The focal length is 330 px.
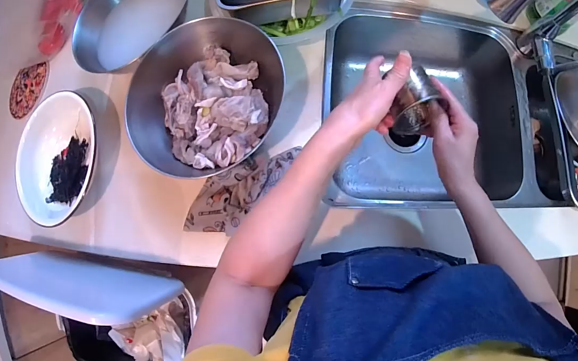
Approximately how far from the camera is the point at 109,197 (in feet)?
1.70

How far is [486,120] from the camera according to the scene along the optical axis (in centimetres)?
64.6

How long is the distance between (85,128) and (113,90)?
3.52 inches

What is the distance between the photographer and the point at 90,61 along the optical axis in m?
0.47

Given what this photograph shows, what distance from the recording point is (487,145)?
2.101 feet

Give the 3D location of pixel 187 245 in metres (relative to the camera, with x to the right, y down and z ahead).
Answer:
(-0.166, 0.101, 0.501)

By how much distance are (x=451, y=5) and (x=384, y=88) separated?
39.7 centimetres

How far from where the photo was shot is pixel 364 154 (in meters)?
0.73

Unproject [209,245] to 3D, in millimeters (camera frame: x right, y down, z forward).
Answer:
(-128, 100, 500)

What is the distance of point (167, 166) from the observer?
462 mm

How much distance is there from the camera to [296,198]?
0.33 metres

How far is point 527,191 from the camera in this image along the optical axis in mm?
498

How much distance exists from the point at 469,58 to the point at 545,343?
2.228 ft

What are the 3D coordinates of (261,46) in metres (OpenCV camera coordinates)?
(-0.051, -0.210, 0.488)

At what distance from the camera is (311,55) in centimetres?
53.3

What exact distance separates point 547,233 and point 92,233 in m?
0.85
